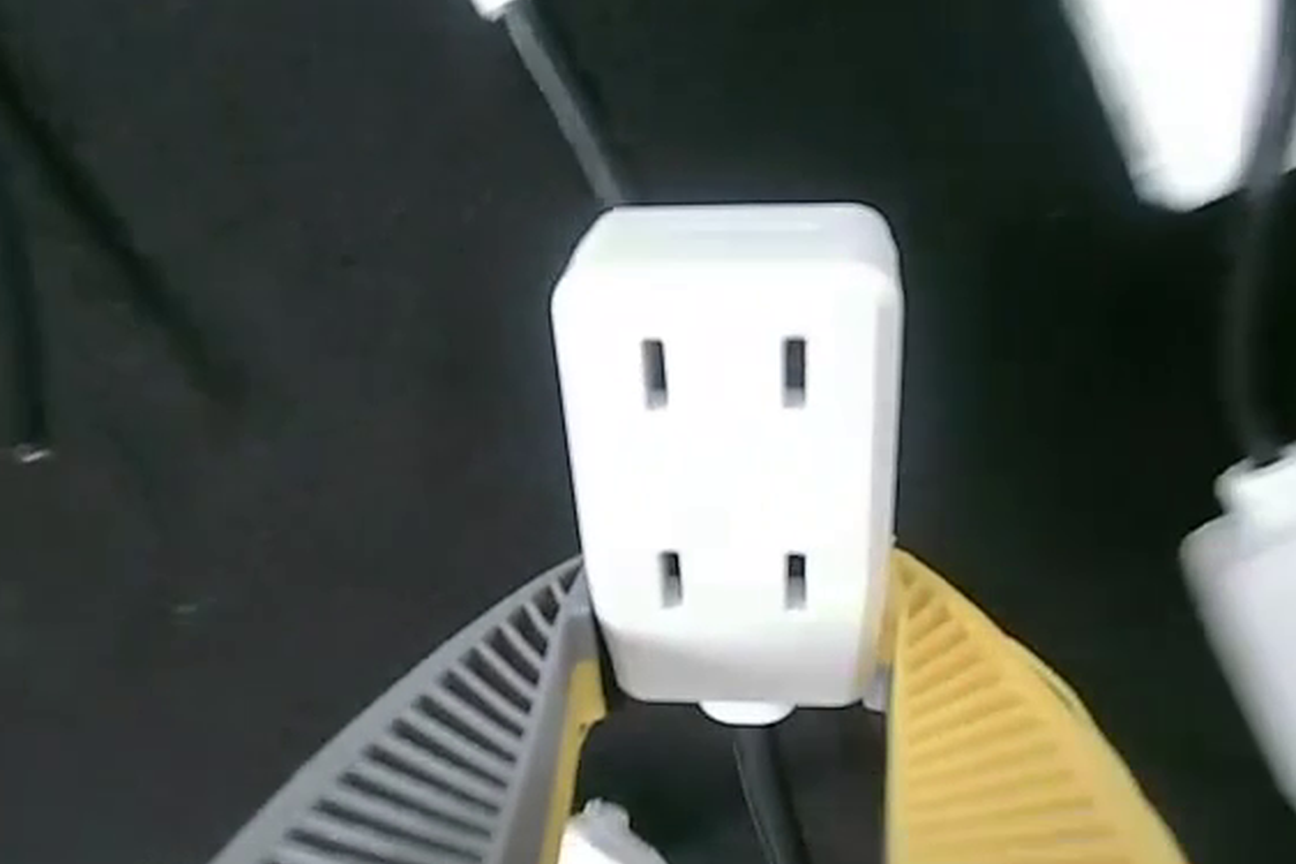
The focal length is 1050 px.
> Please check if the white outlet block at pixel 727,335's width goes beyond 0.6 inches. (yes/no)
Yes.
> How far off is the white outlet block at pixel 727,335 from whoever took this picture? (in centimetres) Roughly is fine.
Close to 10 centimetres.
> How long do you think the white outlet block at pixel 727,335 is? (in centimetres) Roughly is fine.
close to 6 centimetres
